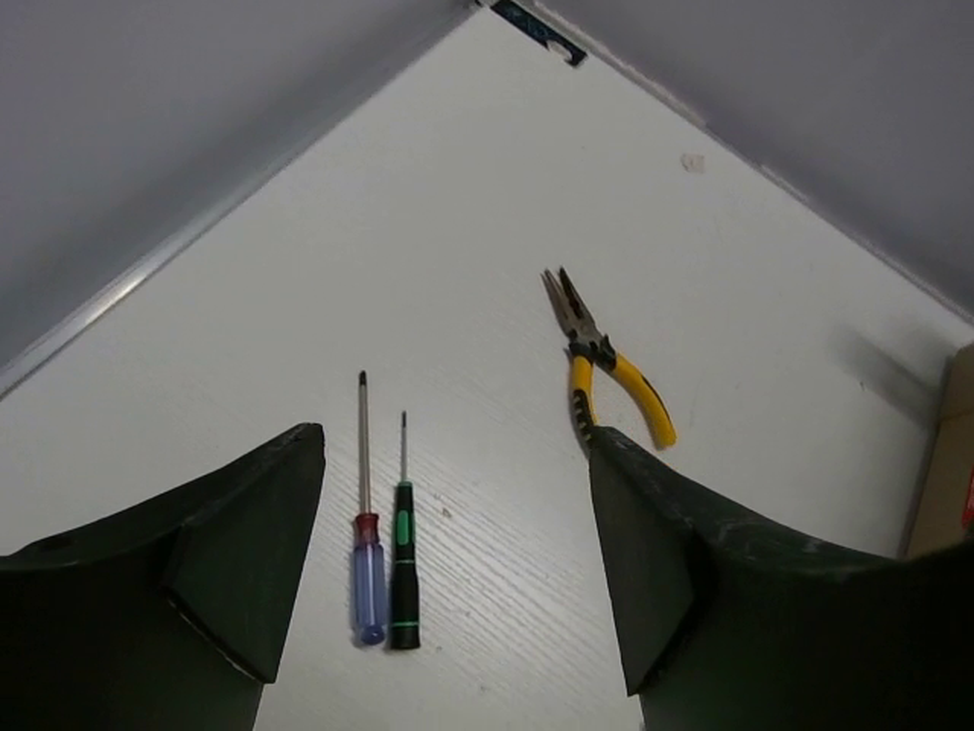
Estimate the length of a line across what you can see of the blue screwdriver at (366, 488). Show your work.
Real size ≈ 17.0 cm
Endpoints: (362, 372), (372, 644)
Size in pixels = sqrt((372 - 362)^2 + (644 - 372)^2) = 272 px
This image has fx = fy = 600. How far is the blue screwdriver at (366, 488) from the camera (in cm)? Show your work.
Distance from the camera = focal length * real size / size in pixels = 600 * 17.0 / 272 = 37.5 cm
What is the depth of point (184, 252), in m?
0.41
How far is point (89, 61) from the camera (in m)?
0.31
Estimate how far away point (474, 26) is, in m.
0.59
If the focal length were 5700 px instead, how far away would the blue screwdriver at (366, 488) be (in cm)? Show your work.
Distance from the camera = focal length * real size / size in pixels = 5700 * 17.0 / 272 = 356.2 cm
